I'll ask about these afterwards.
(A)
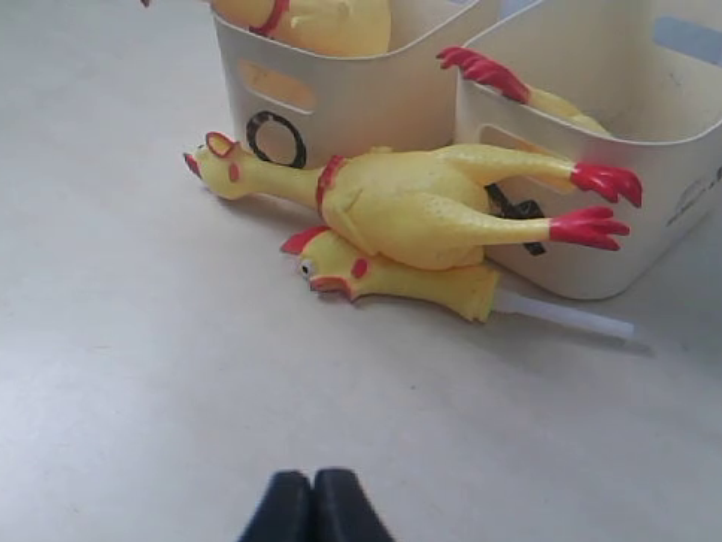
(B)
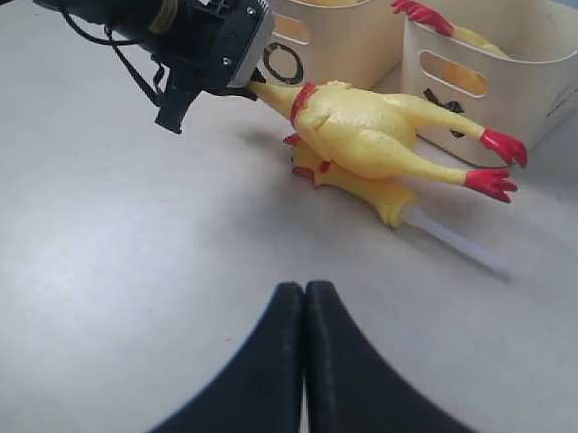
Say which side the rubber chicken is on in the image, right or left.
Right.
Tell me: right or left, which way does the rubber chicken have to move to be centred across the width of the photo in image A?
Left.
